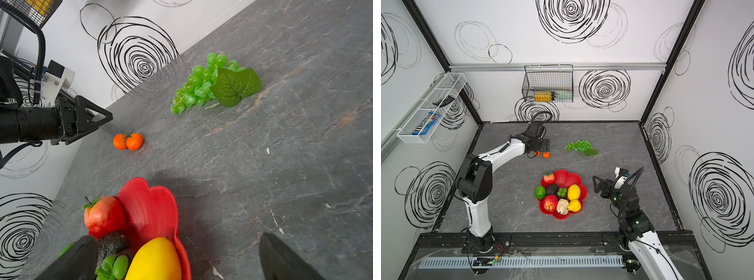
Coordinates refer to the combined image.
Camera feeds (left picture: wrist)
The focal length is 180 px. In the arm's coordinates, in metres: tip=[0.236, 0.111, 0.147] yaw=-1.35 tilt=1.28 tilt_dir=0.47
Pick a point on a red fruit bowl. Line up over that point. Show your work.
Red fruit bowl: at (148, 206)
Going straight down, the gripper lands at: (268, 273)
Offset right in the image ≈ -0.157 m
Offset up in the image ≈ 0.098 m
Image right, in the arm's axes = (cos(yaw), sin(yaw)) = (cos(-1.35), sin(-1.35)) = (0.219, -0.976)
Image up, in the arm's axes = (-sin(yaw), cos(yaw)) = (0.976, 0.219)
Move = offset right * image right + offset up * image up = -0.157 * (0.219, -0.976) + 0.098 * (0.976, 0.219) = (0.061, 0.175) m
Goal = tip + move = (0.236, 0.111) + (0.061, 0.175) = (0.297, 0.286) m
Distance to move = sqrt(0.061^2 + 0.175^2) = 0.185 m
Lined up already (within 0.02 m)? 0.185 >= 0.02, so no
